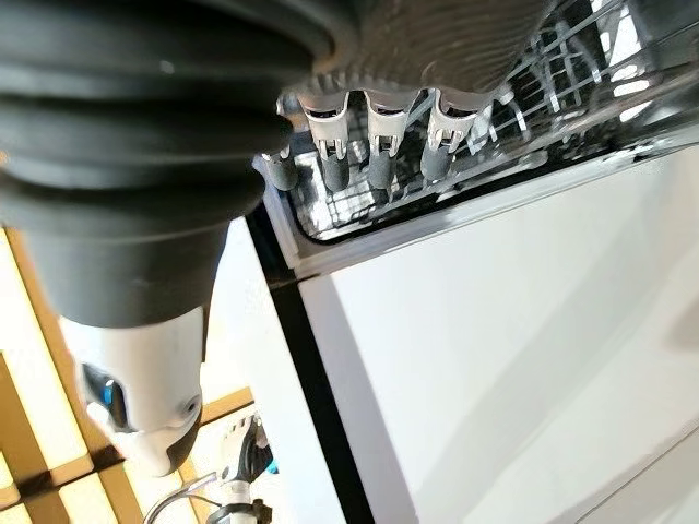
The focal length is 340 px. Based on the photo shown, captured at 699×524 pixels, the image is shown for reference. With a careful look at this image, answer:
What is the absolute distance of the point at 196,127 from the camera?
1.99 inches

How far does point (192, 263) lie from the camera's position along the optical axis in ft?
0.22

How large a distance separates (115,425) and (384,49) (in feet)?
0.32

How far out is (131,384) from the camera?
77mm

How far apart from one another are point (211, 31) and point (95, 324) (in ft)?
0.18

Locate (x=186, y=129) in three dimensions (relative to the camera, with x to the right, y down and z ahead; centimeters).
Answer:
(-2.1, -2.2, 5.0)

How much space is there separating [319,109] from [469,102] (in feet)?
0.19

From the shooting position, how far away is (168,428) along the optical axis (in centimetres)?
8.8

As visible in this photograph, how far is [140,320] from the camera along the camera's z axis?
69 mm

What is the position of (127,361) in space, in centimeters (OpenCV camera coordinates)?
(-4.3, 1.8, 7.3)

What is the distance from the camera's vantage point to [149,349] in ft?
0.24

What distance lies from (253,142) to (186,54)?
0.056ft

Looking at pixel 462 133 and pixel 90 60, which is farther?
pixel 462 133

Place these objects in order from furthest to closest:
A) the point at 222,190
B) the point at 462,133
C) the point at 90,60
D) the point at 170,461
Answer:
the point at 462,133 > the point at 170,461 > the point at 222,190 > the point at 90,60

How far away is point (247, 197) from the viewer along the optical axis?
0.215 feet

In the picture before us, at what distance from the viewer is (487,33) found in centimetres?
6.7

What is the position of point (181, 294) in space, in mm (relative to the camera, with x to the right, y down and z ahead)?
(-30, 3, 69)

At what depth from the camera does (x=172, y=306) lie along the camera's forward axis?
70 millimetres

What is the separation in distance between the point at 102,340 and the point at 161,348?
0.036ft

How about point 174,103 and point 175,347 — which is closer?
point 174,103

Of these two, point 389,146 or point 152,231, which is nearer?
point 152,231

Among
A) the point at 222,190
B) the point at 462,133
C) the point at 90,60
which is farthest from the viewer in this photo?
the point at 462,133
